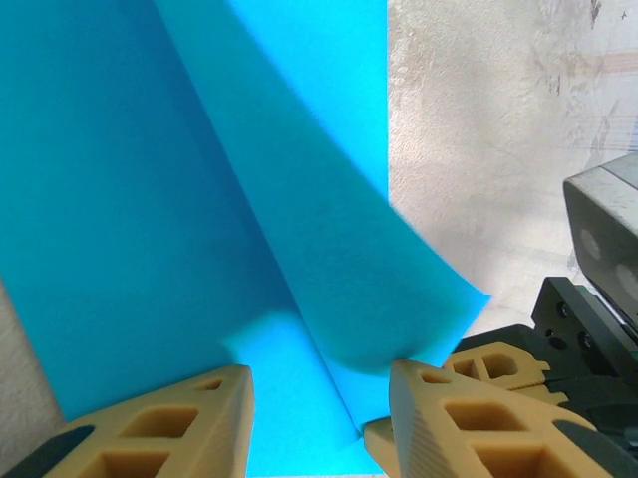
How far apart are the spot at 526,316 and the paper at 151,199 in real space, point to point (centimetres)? 30.3
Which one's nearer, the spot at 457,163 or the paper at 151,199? paper at 151,199
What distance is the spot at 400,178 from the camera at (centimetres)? 13.2
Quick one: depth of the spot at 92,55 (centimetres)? 6.1
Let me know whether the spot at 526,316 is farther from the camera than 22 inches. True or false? false
